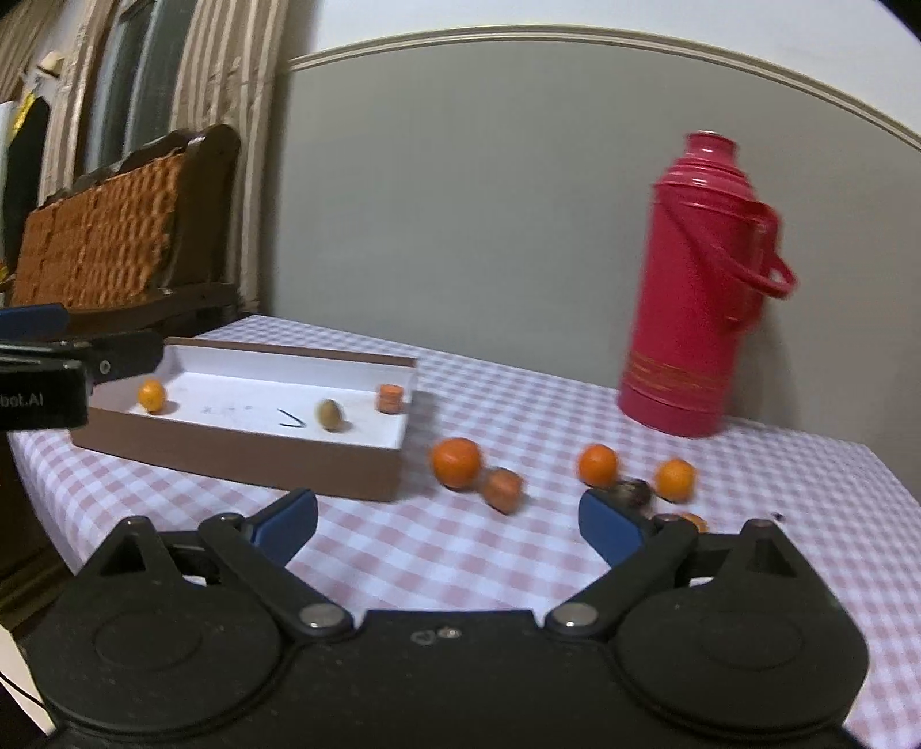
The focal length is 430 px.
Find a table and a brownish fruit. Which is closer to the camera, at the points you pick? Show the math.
Table: pixel (518, 542), depth ~ 27.1 cm
Brownish fruit: pixel (330, 413), depth ~ 37.9 cm
Comparison: 27.1 < 37.9
Closer to the camera: table
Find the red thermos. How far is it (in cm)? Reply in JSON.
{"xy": [700, 288], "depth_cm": 39.6}
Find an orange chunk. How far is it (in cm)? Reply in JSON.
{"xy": [390, 398], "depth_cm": 42.9}
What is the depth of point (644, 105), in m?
0.47
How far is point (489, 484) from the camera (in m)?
0.30
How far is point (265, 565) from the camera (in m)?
0.07
